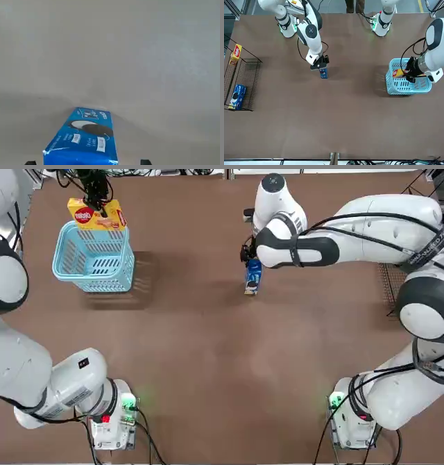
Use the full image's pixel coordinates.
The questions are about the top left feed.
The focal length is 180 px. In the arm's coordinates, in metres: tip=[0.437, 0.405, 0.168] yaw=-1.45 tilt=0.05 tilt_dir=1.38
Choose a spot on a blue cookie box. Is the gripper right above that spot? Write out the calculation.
Blue cookie box: at (83, 149)
Spot straight below the gripper: (90, 161)
Offset right in the image ≈ -0.005 m
Offset up in the image ≈ 0.015 m
Image right, in the arm's axes = (cos(yaw), sin(yaw)) = (cos(-1.45), sin(-1.45)) = (0.121, -0.993)
Image up, in the arm's axes = (-sin(yaw), cos(yaw)) = (0.993, 0.121)
Move = offset right * image right + offset up * image up = -0.005 * (0.121, -0.993) + 0.015 * (0.993, 0.121) = (0.014, 0.007) m
Goal = tip + move = (0.437, 0.405) + (0.014, 0.007) = (0.451, 0.412) m
Distance to move = sqrt(0.014^2 + 0.007^2) = 0.016 m
Lined up (within 0.02 m)? 0.016 < 0.02, so yes
